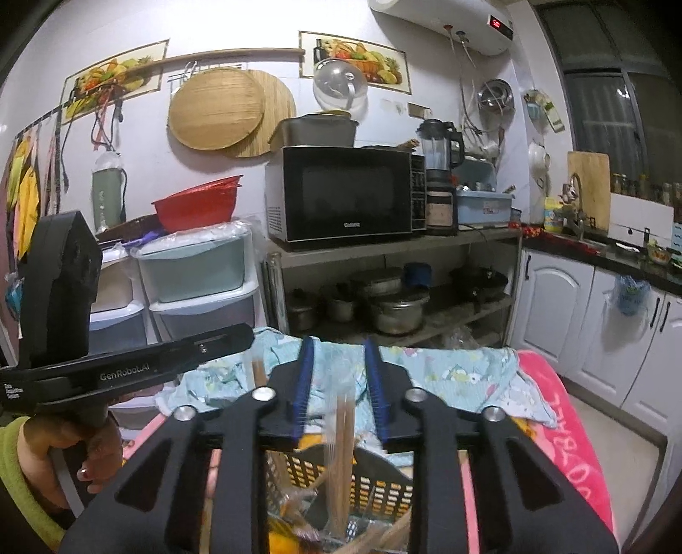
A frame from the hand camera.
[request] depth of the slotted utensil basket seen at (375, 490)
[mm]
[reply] About 197 millimeters.
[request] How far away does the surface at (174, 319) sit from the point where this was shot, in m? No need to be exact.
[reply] That's 0.66 meters.
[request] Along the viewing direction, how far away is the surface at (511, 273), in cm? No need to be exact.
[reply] Looks like 117 centimeters.
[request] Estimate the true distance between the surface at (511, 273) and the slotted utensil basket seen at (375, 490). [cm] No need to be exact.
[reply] Around 133 centimeters.
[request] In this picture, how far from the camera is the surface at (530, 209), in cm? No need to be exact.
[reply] Estimated at 123 centimeters.
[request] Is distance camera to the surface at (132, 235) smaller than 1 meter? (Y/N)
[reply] Y
